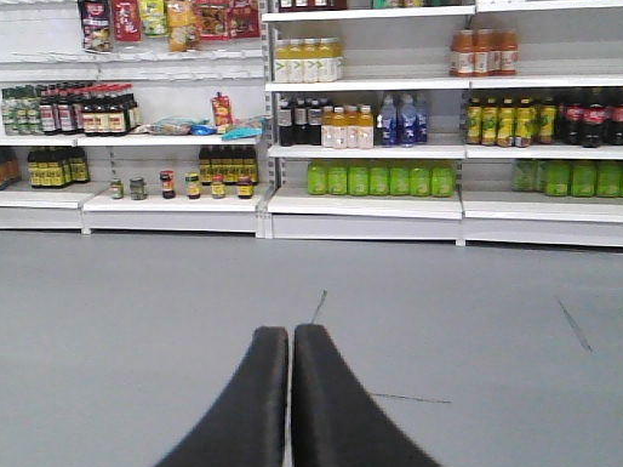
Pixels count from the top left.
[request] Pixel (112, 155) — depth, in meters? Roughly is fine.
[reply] 3.17 meters.
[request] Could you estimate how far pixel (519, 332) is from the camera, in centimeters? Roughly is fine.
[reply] 197 centimeters.
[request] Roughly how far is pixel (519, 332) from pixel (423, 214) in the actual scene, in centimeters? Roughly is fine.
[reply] 80 centimeters.
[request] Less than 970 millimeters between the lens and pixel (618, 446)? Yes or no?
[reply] No.
